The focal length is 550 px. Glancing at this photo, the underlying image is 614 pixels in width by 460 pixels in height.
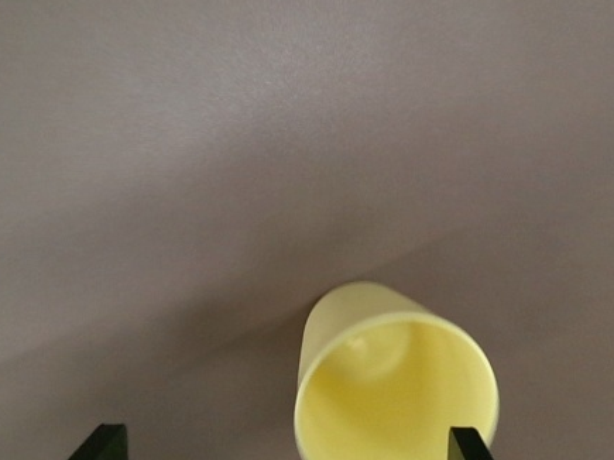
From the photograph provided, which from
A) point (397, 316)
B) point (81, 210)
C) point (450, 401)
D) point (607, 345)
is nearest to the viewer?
point (397, 316)

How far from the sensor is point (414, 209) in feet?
0.887

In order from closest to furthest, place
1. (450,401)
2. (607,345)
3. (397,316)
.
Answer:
(397,316)
(450,401)
(607,345)

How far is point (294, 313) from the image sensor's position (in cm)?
27.6

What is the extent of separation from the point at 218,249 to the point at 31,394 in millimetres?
118

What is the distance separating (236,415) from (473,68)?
0.210 meters

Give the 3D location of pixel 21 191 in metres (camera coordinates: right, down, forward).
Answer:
(-0.131, -0.018, 0.254)

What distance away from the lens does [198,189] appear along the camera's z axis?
10.26 inches

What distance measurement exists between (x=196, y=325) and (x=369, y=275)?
8.9 cm

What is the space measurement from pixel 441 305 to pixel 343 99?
0.116 m

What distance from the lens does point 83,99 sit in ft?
0.817

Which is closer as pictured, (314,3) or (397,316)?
(397,316)

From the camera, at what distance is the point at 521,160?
270mm

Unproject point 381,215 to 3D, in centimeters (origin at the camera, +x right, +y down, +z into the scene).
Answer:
(3.7, -0.7, 27.0)

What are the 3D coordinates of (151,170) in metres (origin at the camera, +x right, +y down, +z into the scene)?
(-0.072, -0.028, 0.257)

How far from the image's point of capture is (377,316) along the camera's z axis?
0.204 metres

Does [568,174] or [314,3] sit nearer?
[314,3]

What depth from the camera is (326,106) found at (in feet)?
0.846

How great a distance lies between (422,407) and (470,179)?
0.367 ft

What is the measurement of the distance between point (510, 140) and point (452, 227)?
5.2cm

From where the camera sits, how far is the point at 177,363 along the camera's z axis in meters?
0.276

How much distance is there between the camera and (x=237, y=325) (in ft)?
0.901
